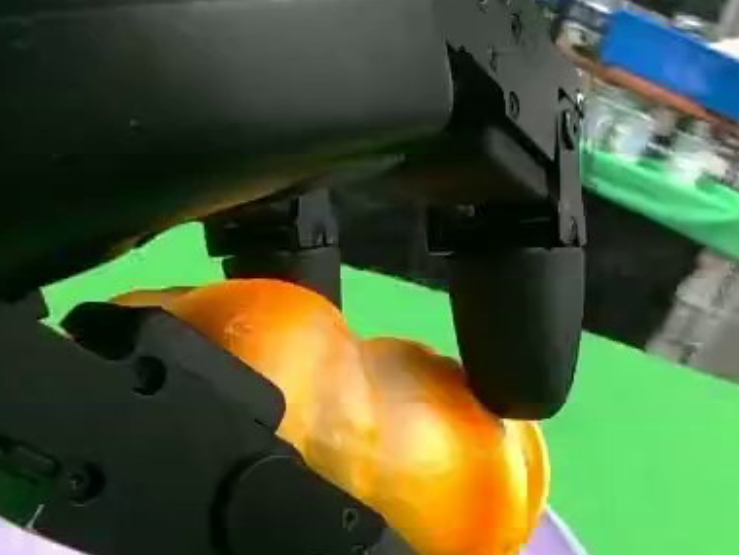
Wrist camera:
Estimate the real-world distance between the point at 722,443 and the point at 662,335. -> 61.4 cm
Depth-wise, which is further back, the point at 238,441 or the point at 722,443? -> The point at 722,443
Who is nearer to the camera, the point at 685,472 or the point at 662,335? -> The point at 685,472
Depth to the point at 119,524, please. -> 9.3 cm
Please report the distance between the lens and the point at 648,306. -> 101.2 cm
